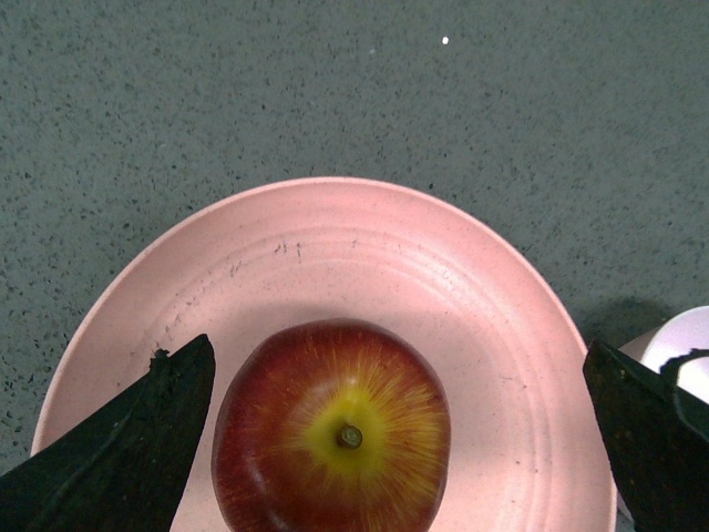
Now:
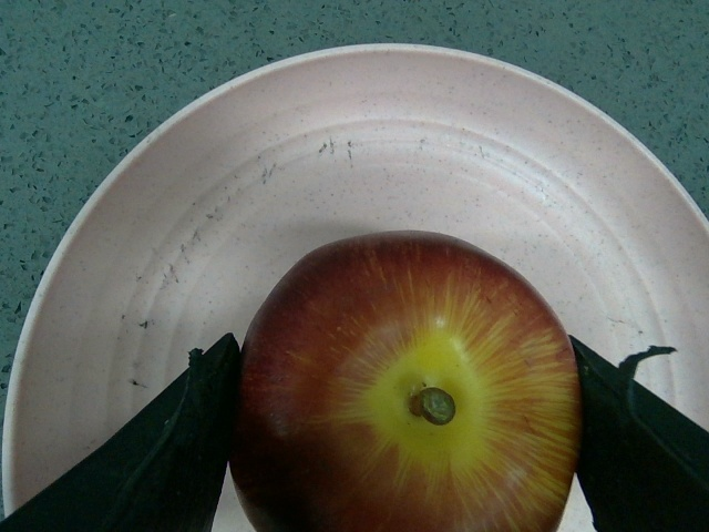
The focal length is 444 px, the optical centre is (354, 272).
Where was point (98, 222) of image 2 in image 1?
[104, 311]
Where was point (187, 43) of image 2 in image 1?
[174, 167]
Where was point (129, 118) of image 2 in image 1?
[126, 225]
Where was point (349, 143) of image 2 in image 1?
[298, 244]
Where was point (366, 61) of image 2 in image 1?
[309, 187]
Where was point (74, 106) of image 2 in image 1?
[83, 217]
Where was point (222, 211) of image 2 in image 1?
[198, 299]
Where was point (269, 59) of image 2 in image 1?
[237, 178]
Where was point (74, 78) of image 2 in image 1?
[84, 194]
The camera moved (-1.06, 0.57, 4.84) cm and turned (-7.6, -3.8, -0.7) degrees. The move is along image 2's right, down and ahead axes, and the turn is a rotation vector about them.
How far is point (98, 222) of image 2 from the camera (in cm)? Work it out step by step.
Match in image 1: (104, 311)
Lens distortion: small
Without the rotation = (104, 311) rotated by (7.6, 3.8, 0.7) degrees = (142, 249)
Disparity in x = 142 - 98 = 44 px
Pixels from centre = 142 - 354 = -212 px
Depth = (focal length × move right - pixels from centre × move ahead) / disparity = (444 × (-1.06) - (-212) × 4.84) / 44 = (-470.64 - (-1026.08)) / 44 = 555.44 / 44 = 12.6 cm
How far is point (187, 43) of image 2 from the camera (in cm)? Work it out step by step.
Match in image 1: (174, 167)
Lens distortion: small
Without the rotation = (174, 167) rotated by (7.6, 3.8, 0.7) degrees = (203, 104)
Disparity in y = 104 - 43 = 61 px
Pixels from centre = 104 - 272 = -168 px
Depth = (focal length × move down - pixels from centre × move ahead) / disparity = (444 × 0.57 - (-168) × 4.84) / 61 = (253.08 - (-813.12)) / 61 = 1066.2 / 61 = 17.5 cm
